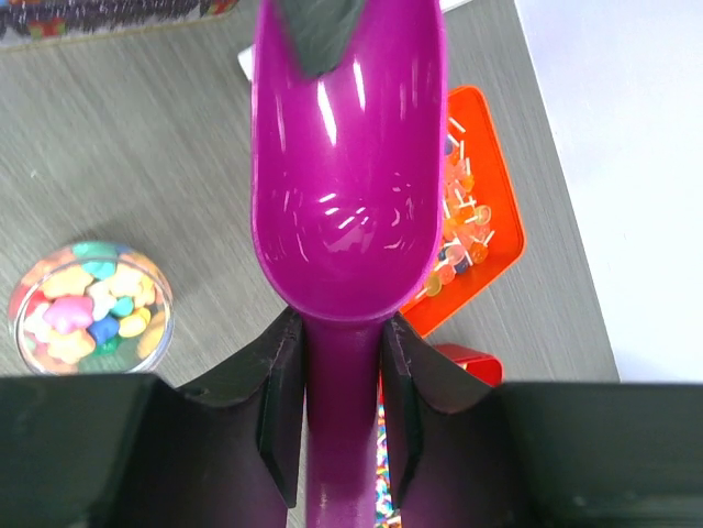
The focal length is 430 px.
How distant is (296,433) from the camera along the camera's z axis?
0.100 metres

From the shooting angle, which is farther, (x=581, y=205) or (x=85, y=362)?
(x=581, y=205)

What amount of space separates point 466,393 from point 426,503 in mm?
19

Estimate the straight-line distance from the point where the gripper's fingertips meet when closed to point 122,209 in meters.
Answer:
0.227

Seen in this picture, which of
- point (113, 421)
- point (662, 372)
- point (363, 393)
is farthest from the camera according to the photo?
point (662, 372)

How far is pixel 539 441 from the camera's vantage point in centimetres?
3.2

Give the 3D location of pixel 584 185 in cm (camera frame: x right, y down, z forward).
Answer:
(30.7, -10.4, 56.7)

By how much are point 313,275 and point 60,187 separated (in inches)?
9.49

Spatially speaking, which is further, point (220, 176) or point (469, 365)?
point (469, 365)

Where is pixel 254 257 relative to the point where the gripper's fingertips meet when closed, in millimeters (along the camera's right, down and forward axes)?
(-79, -23, 206)

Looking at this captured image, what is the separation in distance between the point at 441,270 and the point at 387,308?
0.339m

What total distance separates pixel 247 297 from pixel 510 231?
282mm

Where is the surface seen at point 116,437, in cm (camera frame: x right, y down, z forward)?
(-1.7, 1.3, 3.1)

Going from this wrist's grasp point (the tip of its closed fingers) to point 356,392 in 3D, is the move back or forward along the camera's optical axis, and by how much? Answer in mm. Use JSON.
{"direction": "back", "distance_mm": 21}

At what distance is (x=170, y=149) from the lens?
1.035 ft

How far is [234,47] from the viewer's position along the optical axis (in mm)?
336

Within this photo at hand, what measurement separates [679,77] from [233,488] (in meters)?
0.553

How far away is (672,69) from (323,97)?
1.546ft

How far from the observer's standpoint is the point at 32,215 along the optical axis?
0.898 ft

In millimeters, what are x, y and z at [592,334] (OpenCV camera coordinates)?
(360, 107, 642)

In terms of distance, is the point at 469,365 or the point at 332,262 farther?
the point at 469,365

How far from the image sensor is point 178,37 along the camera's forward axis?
12.36 inches

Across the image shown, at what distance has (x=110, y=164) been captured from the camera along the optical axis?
295 millimetres

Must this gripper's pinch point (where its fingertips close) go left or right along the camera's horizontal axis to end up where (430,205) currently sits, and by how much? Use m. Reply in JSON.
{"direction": "right", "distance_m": 0.026}

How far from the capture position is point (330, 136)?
0.134 meters

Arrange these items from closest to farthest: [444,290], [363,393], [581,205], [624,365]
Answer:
[363,393]
[444,290]
[581,205]
[624,365]

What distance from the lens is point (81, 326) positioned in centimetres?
23.7
